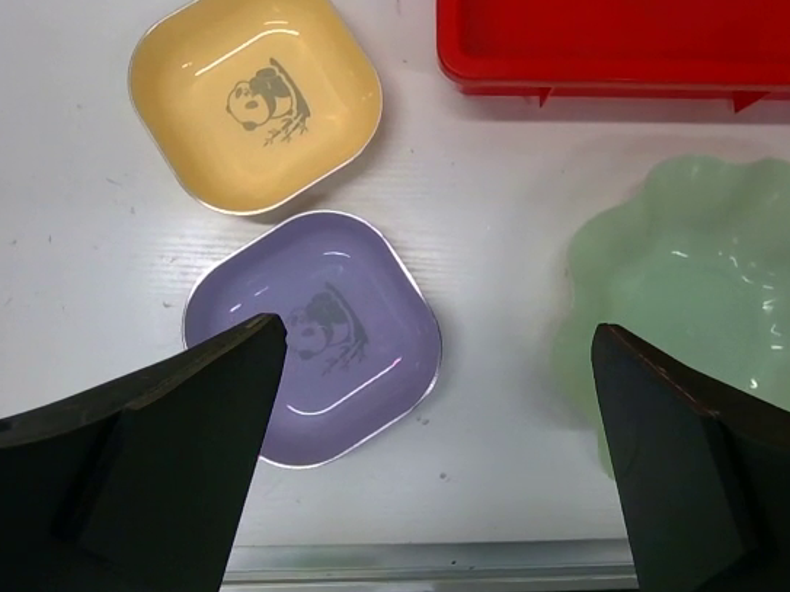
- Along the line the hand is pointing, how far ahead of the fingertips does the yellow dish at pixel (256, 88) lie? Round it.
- Close to 26 cm.
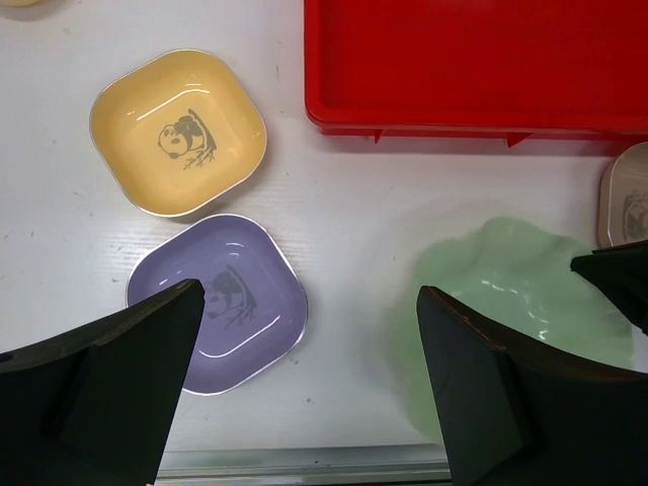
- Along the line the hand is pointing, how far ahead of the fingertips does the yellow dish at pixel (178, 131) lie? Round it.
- Close to 26 cm.
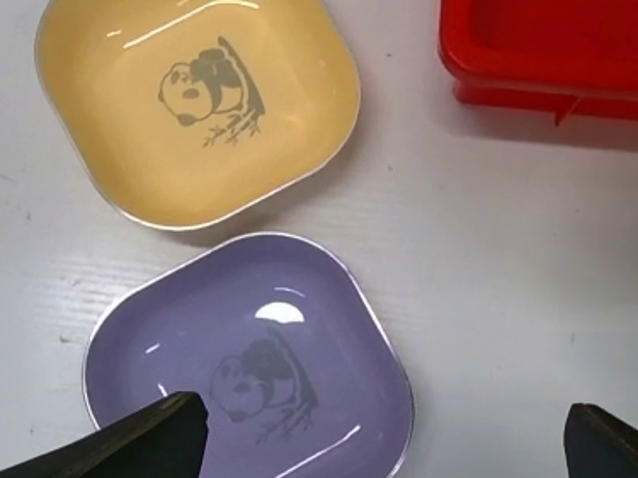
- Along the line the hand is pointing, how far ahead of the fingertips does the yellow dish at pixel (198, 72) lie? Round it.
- Close to 26 cm.
